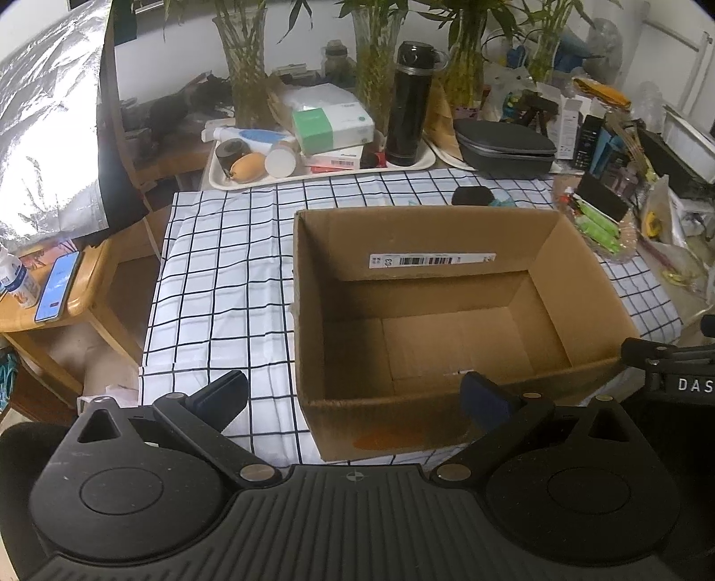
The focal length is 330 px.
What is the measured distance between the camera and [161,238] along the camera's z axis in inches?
32.02

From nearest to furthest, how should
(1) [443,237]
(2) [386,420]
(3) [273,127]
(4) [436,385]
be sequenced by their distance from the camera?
(2) [386,420] → (1) [443,237] → (4) [436,385] → (3) [273,127]

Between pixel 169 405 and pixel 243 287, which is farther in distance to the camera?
pixel 243 287

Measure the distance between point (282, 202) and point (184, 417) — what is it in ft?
1.586

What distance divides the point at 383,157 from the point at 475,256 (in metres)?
0.372

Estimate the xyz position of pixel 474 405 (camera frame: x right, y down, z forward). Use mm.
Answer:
(46, 41, 117)

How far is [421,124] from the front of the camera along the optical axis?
538 mm

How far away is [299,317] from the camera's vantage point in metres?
0.197

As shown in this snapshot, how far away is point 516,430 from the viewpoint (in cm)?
7.5

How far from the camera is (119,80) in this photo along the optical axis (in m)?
0.779

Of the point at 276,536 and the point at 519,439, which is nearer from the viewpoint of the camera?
the point at 276,536

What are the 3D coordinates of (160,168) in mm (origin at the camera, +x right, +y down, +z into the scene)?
(-550, -367, 770)

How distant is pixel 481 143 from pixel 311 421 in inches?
22.12

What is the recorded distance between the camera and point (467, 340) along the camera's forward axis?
1.232 ft

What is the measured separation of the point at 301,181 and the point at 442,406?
481mm

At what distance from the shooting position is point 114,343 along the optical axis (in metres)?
0.537

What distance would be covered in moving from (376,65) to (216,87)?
1.587ft

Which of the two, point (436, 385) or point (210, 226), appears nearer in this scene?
point (436, 385)

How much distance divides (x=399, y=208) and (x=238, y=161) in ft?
1.300

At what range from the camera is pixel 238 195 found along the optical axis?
52.4cm

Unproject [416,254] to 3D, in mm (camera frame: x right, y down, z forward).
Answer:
(57, -40, 302)

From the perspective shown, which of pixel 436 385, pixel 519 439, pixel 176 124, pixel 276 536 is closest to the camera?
pixel 276 536

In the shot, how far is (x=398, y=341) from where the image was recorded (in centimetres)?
37.5
